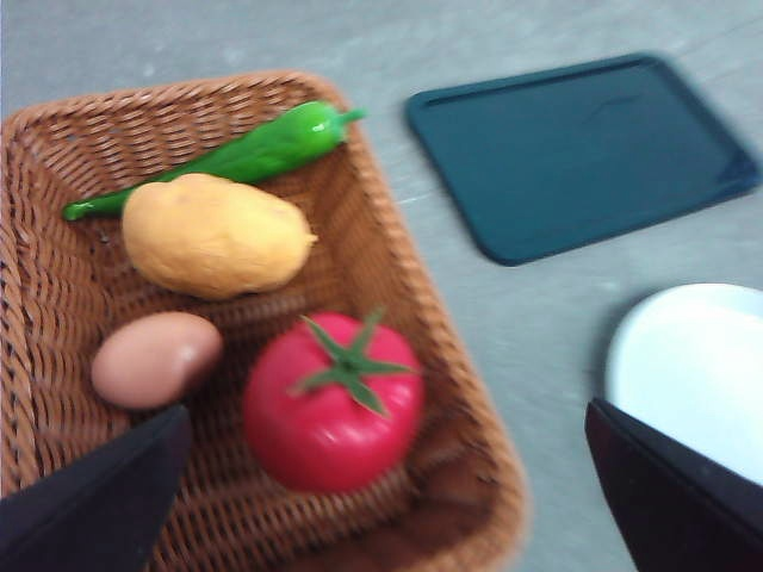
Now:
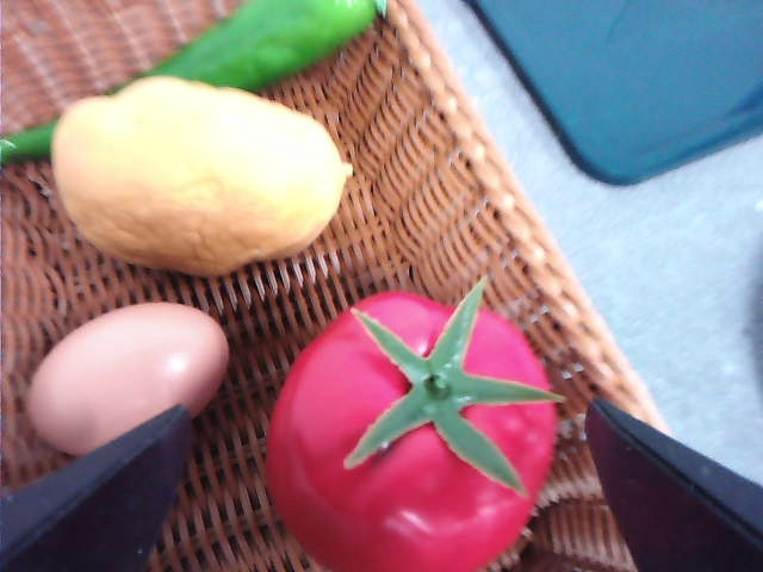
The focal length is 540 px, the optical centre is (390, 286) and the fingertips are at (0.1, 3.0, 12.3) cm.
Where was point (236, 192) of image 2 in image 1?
[239, 245]
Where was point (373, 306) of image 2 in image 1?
[318, 319]
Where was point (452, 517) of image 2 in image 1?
[350, 435]
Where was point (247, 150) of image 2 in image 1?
[248, 221]
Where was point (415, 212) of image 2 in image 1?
[359, 270]
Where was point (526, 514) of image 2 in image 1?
[406, 459]
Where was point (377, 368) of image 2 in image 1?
[314, 352]
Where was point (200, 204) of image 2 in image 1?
[216, 251]
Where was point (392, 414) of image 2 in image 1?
[320, 375]
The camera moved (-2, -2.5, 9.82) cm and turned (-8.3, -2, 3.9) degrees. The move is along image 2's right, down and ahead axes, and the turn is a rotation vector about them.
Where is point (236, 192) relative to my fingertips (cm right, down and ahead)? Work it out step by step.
In image 1: (239, 245)
Lens distortion: small
With the camera's turn undone = (239, 245) rotated by (8.3, 2, -3.9) degrees = (251, 176)
Parallax in y = 176 - 192 = -16 px
Pixels from centre = 176 - 286 = -110 px
Depth = (focal length · move down - pixels from centre · move ahead) / parallax = (540 · (-2.5) - (-110) · 9.82) / (-16) = (-1350 - (-1080.2)) / (-16) = -269.8 / (-16) = 16.9 cm
Right of the camera = (x - centre x) · depth / focal length = (236 - 390) · 16.9 / 540 = -4.8 cm
Down from the camera = (y - centre y) · depth / focal length = (192 - 286) · 16.9 / 540 = -2.9 cm
Offset = (right, down, depth) - fingertips = (-4.8, -2.9, 16.9) - (0.1, 3.0, 12.3) = (-4.9, -5.9, 4.6) cm
Is that point where the fingertips would close? no
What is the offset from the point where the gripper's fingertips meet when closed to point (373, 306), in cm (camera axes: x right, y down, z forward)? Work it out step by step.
In image 1: (318, 319)
Lens distortion: small
With the camera's turn undone = (318, 319) rotated by (8.3, 2, -3.9) degrees = (337, 245)
Parallax in y = 245 - 306 = -61 px
Pixels from centre = 245 - 286 = -41 px
Depth = (focal length · move down - pixels from centre · move ahead) / parallax = (540 · (-2.5) - (-41) · 9.82) / (-61) = (-1350 - (-402.62)) / (-61) = -947.38 / (-61) = 15.5 cm
Right of the camera = (x - centre x) · depth / focal length = (373 - 390) · 15.5 / 540 = -0.5 cm
Down from the camera = (y - centre y) · depth / focal length = (306 - 286) · 15.5 / 540 = 0.6 cm
Offset = (right, down, depth) - fingertips = (-0.5, 0.6, 15.5) - (0.1, 3.0, 12.3) = (-0.6, -2.4, 3.2) cm
Is that point where the fingertips would close? no
